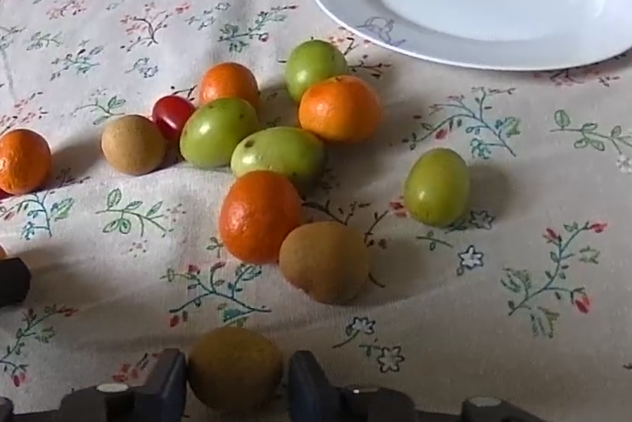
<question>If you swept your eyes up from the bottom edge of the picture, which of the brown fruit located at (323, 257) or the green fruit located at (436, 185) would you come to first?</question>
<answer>the brown fruit</answer>
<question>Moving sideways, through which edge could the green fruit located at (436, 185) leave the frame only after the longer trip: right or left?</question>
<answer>left</answer>
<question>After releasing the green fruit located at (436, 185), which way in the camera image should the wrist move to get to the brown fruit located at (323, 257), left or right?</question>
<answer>left</answer>
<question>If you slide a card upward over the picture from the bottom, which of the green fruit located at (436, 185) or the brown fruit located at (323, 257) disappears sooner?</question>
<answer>the brown fruit</answer>
